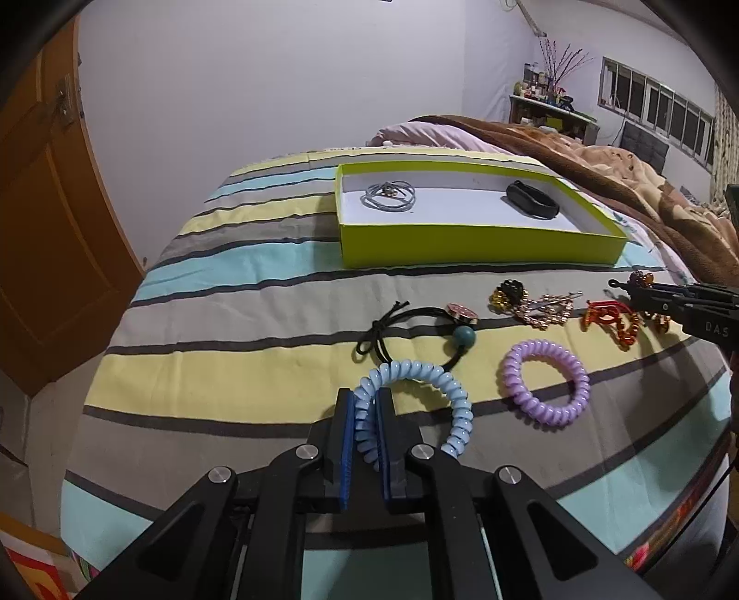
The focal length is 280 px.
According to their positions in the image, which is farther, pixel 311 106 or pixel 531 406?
pixel 311 106

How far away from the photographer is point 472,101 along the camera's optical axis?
1.452 m

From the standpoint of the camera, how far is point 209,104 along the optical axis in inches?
29.63

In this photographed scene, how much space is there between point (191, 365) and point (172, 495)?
7.7cm

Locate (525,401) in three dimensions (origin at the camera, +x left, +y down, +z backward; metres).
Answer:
(-0.076, 0.038, -0.117)

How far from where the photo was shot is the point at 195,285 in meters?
0.193

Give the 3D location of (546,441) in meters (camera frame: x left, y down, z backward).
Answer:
(-0.085, 0.057, -0.107)

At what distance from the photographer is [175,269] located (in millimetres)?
209

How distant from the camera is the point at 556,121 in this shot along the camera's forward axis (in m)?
1.535

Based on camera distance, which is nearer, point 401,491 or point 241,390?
point 401,491

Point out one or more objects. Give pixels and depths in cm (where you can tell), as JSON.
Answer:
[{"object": "striped bedspread", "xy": [208, 333], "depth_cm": 16.0}, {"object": "black elastic hair band", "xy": [402, 333]}, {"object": "pale blue spiral hair tie", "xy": [416, 406]}, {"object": "red knotted cord", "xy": [610, 321]}, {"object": "gold hair clip", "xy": [536, 303], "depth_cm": 16.8}, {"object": "purple spiral hair tie", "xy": [545, 383]}]

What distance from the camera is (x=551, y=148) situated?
2.306ft

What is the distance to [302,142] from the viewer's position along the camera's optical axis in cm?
110.7

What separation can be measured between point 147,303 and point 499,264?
0.284 meters

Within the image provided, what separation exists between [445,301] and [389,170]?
0.188 meters

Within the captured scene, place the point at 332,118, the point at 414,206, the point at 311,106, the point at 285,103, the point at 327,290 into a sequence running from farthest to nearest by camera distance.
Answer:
the point at 332,118 → the point at 311,106 → the point at 285,103 → the point at 414,206 → the point at 327,290

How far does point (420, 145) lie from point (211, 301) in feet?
2.227

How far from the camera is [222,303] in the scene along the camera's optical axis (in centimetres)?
17.7
